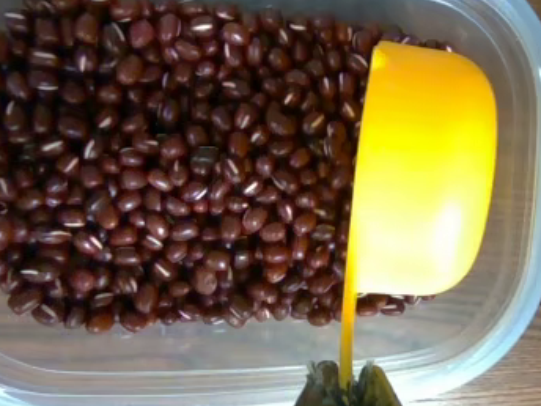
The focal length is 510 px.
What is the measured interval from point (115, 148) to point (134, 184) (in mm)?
11

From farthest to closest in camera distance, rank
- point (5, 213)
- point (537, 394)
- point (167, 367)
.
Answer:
point (537, 394) > point (167, 367) > point (5, 213)

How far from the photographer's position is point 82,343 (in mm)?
194

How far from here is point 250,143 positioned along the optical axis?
0.486 feet

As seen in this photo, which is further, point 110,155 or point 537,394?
point 537,394

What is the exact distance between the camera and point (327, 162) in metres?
0.150

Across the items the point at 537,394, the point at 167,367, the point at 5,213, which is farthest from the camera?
the point at 537,394

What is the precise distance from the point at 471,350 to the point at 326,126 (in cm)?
7.5

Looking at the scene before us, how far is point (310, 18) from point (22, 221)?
0.313 ft

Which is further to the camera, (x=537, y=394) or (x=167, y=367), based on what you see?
(x=537, y=394)

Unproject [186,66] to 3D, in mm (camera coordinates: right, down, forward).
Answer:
(-23, -38, 147)

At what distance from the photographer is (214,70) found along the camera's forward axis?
14.8 cm

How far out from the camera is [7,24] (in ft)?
0.445

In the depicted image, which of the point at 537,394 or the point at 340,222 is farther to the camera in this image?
the point at 537,394

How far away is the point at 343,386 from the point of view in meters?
0.083

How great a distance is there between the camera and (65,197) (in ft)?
0.479

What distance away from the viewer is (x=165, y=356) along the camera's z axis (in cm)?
19.8

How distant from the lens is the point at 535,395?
22.0 cm

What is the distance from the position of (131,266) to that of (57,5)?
0.230 feet

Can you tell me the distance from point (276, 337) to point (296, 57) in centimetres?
10.9

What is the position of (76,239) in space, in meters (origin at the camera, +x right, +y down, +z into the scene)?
(-0.051, 0.010, 0.147)

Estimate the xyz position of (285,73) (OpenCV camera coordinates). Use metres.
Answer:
(0.005, -0.038, 0.149)
